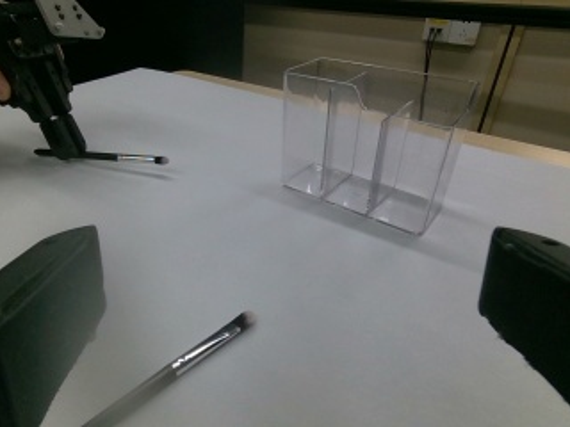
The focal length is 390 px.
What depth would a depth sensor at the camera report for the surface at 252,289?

9.5 inches

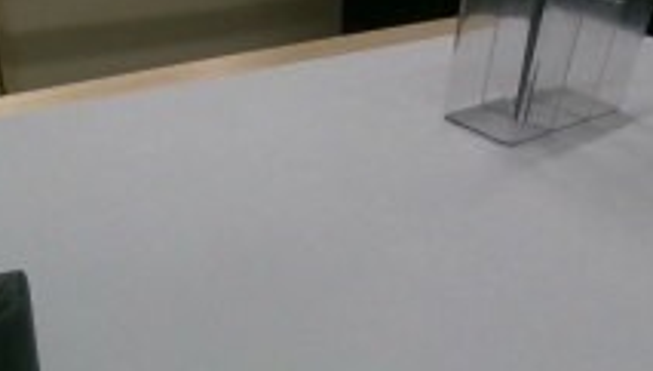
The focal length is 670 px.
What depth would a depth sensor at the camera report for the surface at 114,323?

9.9 inches

